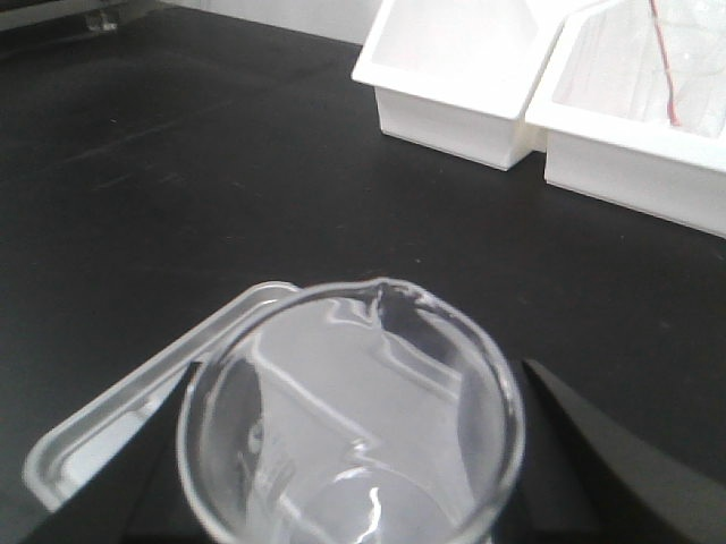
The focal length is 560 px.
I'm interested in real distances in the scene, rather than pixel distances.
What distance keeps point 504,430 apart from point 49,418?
25.0 centimetres

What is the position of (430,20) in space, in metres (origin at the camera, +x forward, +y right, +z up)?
(0.501, 0.063, 0.209)

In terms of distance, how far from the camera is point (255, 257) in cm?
37.4

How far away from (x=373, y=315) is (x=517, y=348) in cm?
20.9

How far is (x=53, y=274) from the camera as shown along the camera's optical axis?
0.363 metres

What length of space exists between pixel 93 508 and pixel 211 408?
2.6 centimetres

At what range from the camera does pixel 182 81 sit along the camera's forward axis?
690mm

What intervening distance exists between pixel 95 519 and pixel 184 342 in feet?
0.765

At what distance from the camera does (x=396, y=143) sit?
0.522 m

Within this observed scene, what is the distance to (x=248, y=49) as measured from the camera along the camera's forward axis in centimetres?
79.8

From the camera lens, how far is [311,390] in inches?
4.62

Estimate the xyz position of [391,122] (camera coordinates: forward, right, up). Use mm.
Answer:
(508, 29, 120)

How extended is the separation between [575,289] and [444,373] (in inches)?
10.27

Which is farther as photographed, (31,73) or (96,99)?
(31,73)

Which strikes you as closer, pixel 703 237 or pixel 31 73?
pixel 703 237

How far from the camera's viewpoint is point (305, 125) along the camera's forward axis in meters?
0.567

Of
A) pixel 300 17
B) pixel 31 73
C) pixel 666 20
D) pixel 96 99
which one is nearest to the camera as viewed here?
pixel 666 20

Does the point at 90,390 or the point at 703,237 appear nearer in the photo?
the point at 90,390

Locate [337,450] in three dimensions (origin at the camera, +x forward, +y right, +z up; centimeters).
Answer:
(11.8, -0.5, -4.1)

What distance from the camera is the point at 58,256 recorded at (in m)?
0.380

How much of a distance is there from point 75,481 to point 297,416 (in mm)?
168

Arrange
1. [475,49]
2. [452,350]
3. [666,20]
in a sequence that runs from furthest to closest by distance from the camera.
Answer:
[475,49]
[666,20]
[452,350]

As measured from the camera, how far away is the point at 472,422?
0.102 metres
